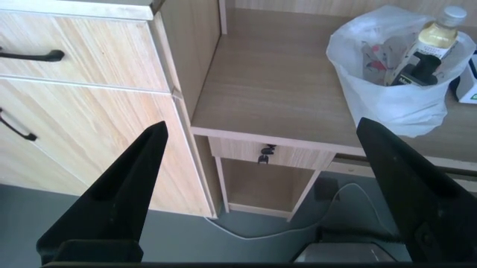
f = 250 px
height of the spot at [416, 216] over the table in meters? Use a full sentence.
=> The spot at [416, 216] is 0.327 meters above the table.
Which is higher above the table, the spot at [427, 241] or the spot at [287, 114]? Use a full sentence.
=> Of the spot at [427, 241] and the spot at [287, 114], the spot at [427, 241] is higher.
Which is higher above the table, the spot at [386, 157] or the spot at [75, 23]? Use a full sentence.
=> The one that's higher is the spot at [386, 157].
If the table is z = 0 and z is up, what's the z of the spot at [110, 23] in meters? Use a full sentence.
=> The spot at [110, 23] is 0.230 meters above the table.
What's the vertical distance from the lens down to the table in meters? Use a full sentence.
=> The camera is 0.413 meters above the table.
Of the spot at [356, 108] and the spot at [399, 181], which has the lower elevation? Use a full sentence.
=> Of the spot at [356, 108] and the spot at [399, 181], the spot at [356, 108] is lower.
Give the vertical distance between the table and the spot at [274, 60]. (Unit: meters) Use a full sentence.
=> Measured up from the table, the spot at [274, 60] is at 0.000 meters.
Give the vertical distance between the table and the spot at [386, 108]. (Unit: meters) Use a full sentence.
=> Measured up from the table, the spot at [386, 108] is at 0.069 meters.
